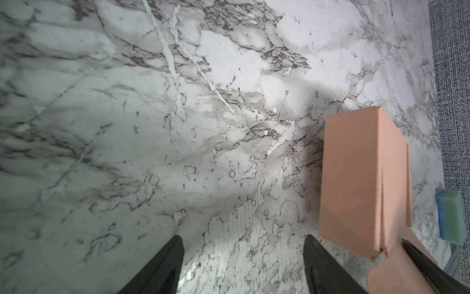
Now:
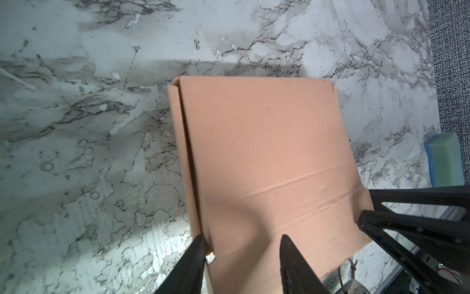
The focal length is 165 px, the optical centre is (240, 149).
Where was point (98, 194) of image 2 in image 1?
[255, 202]
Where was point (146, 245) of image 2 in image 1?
[276, 253]
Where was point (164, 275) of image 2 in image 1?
[283, 284]
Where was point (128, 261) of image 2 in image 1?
[265, 265]
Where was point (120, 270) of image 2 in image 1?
[259, 273]
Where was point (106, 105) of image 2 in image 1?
[267, 131]
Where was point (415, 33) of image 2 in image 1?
[429, 105]
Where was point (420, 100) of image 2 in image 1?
[432, 159]
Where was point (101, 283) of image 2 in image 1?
[248, 282]
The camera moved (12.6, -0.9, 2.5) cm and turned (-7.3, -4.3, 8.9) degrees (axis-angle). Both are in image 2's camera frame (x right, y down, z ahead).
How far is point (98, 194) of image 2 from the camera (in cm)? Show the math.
Same point in image 1: (255, 202)
Lens distortion: small
Corrected for the turn = (255, 202) rotated by (7.3, 4.3, -8.9) degrees = (273, 176)
Parallax in x = 273 - 98 = 175 px
Pixels from centre = 273 - 240 = 33 px
Depth = (focal length * move right - pixels from centre * move ahead) / parallax = (165 * 12.6 - 33 * 2.5) / 175 = (2079 - 82.5) / 175 = 1996.5 / 175 = 11.4 cm
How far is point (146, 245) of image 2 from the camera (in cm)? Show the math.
Same point in image 1: (276, 253)
Lens distortion: small, but non-square pixels can throw off triangulation
Estimated depth ≈ 12.5 cm
